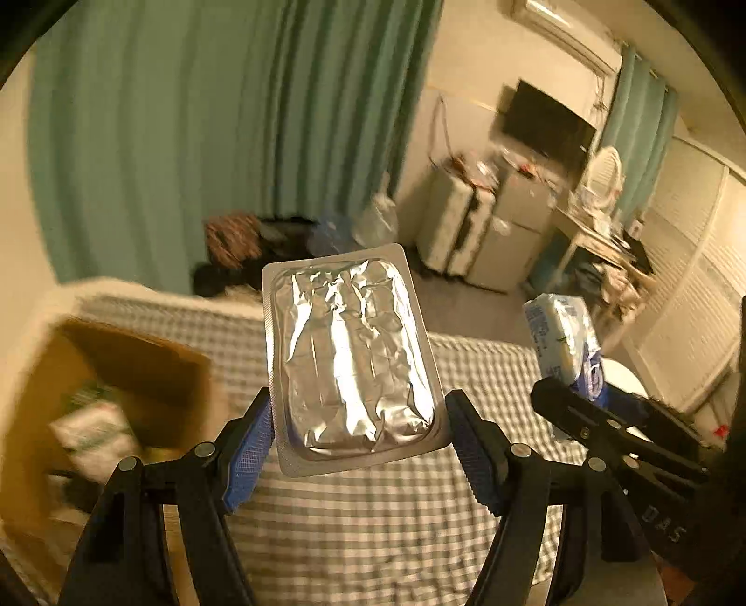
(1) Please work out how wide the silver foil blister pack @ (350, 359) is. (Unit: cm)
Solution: Roughly 6.7 cm
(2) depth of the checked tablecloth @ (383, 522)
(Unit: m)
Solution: Roughly 0.271 m
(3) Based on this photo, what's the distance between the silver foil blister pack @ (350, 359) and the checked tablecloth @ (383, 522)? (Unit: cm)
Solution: Roughly 27.3 cm
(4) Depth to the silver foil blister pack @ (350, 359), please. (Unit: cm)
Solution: Roughly 11.2 cm
